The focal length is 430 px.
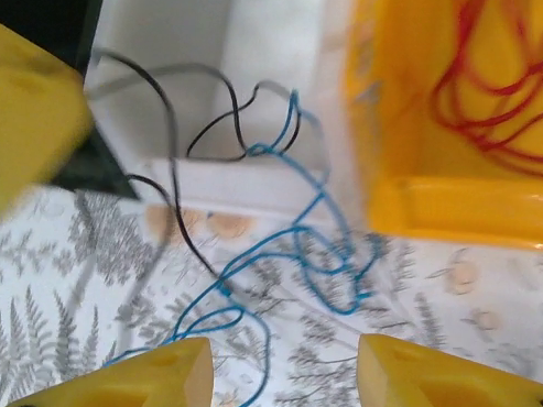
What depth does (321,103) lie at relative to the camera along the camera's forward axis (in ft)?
0.45

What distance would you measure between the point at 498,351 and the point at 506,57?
0.12 m

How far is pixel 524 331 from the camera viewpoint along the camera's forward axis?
0.535ft

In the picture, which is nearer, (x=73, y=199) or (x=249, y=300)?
(x=249, y=300)

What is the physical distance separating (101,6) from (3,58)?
10.1 centimetres

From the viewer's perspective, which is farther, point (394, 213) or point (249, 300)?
point (249, 300)

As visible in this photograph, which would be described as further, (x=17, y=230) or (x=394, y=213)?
(x=17, y=230)

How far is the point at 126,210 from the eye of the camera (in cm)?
27.6

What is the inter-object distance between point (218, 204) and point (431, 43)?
11.7cm

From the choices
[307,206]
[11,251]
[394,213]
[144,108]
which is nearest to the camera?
[394,213]

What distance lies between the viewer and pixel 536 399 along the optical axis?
63mm

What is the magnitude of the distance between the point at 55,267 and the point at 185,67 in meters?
0.17

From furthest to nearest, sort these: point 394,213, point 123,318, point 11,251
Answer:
point 11,251 → point 123,318 → point 394,213

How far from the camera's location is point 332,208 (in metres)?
0.17

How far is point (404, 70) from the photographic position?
15.1 centimetres

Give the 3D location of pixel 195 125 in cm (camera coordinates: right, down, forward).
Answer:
(-4.2, -4.3, 23.7)

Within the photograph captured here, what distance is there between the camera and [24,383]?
0.30m

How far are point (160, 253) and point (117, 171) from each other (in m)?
0.06

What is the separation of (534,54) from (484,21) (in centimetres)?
2.6

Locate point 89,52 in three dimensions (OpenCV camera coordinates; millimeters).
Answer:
(-81, -67, 190)

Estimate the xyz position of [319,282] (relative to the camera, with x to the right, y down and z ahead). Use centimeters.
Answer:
(2.3, 3.7, 20.6)

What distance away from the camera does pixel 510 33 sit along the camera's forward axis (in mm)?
175

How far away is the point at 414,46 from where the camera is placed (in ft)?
0.53
